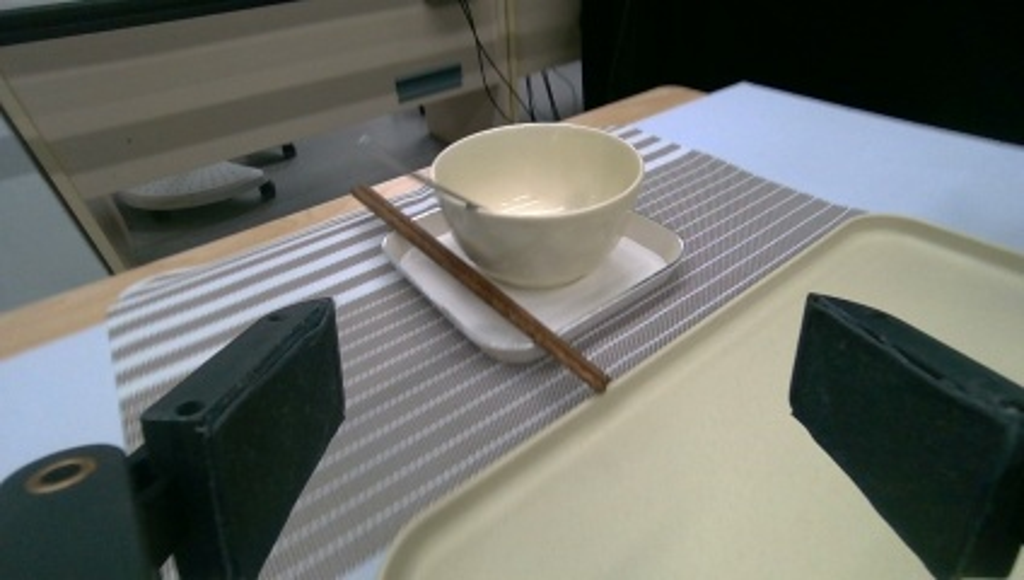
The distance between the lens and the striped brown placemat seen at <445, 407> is 10 inches.
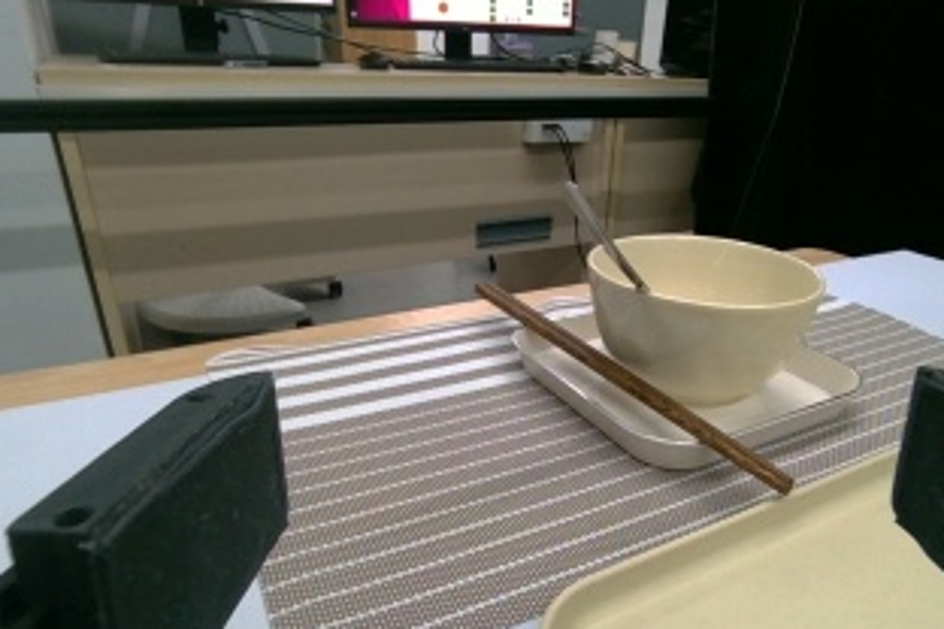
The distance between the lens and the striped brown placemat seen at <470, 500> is 10 inches.
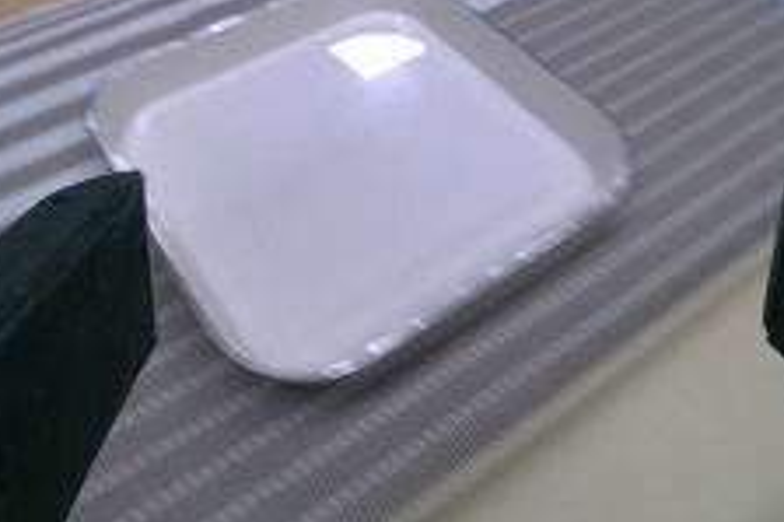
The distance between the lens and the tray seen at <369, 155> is 11 inches.
